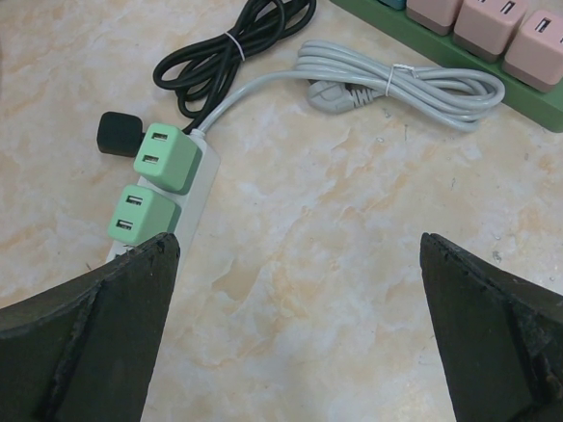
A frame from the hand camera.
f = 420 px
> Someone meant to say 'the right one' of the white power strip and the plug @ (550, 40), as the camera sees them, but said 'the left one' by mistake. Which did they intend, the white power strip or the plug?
The plug.
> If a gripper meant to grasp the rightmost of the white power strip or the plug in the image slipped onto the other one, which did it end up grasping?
The white power strip.
